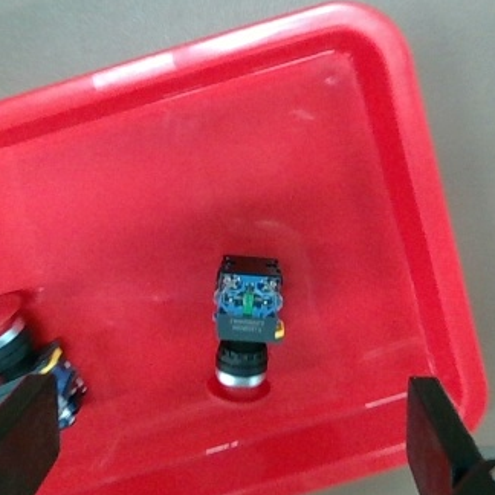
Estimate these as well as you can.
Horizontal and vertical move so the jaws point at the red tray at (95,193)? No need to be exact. left 88 mm / up 32 mm
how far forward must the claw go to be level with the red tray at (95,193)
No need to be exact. 168 mm
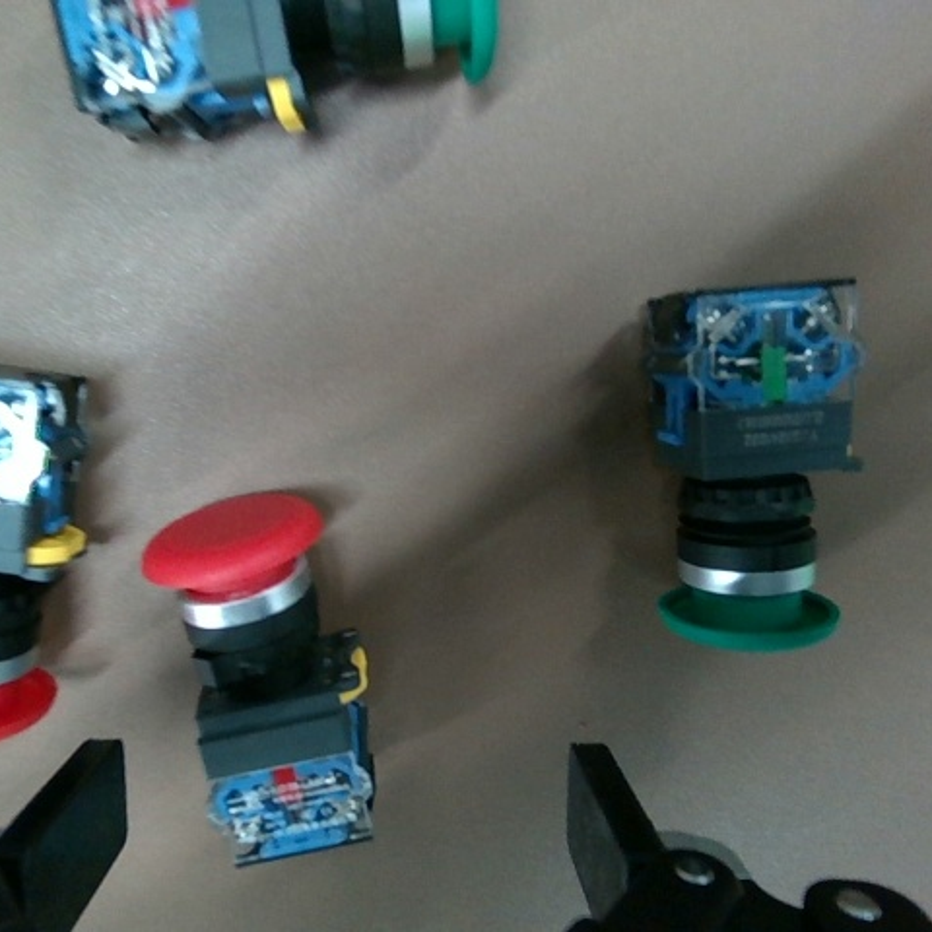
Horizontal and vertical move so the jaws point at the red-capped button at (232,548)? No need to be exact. left 22 mm / up 49 mm
